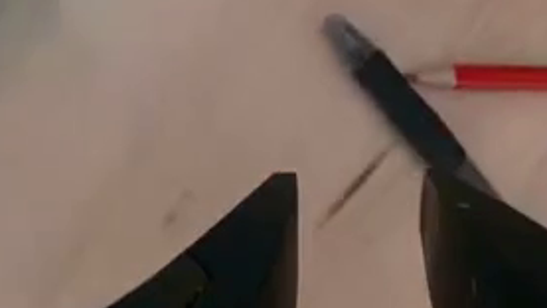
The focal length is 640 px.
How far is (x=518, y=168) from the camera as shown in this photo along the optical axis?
19.3cm

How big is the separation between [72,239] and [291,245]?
0.105 meters

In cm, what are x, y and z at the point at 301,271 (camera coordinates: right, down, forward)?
(0.8, 3.3, 18.6)

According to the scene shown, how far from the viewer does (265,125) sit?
18.2 centimetres

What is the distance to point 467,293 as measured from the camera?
0.082m

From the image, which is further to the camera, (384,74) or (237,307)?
(384,74)

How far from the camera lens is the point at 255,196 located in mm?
94

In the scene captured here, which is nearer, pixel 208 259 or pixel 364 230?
pixel 208 259

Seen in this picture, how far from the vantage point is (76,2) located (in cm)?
17.3

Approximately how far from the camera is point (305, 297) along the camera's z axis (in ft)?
0.613

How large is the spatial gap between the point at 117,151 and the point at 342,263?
7.1cm

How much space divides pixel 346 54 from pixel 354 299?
0.071 meters

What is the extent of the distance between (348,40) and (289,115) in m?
0.027

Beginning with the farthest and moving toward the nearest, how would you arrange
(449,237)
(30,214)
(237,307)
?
(30,214)
(449,237)
(237,307)

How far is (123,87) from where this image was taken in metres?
0.176

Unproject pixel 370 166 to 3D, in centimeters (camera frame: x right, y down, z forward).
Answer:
(2.8, 0.3, 18.7)

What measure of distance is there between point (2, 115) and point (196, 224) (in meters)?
0.060

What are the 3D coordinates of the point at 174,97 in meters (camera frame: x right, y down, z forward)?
(-0.027, -0.016, 0.178)

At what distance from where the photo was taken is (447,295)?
3.56 inches

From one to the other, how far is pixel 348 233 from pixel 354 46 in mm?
54

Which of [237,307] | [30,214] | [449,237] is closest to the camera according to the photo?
[237,307]

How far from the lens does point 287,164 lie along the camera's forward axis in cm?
18.4

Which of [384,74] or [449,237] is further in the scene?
[384,74]
